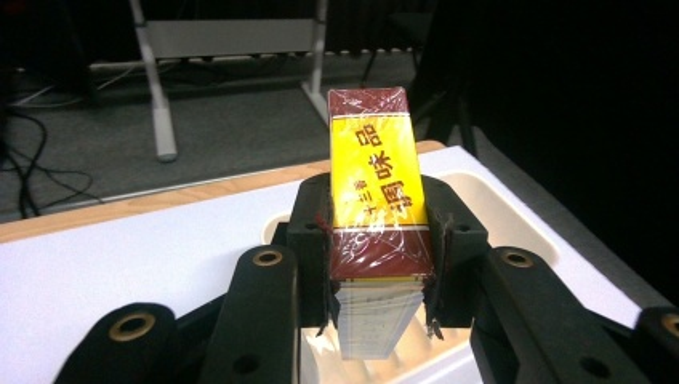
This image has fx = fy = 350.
### distance from camera to point 457,186? [mm] Digits only.
369

### From where this photo was taken, how far away is the small packet at 373,184? [mm] Digits only.
83

### What distance is point 176,133 from the camera at? [mm] Digits only.
1507

### Estimate the true distance between point 345,271 and the small packet at 373,184. [mm] Digits only.
22

### Compare the depth of point 345,271 and point 237,122; which is closer to the camera?
point 345,271

### What distance is point 325,210 from the camera at? [mm] Digits only.
80

### What depth does the camera see point 74,178 at? [mm] Digits only.
1238

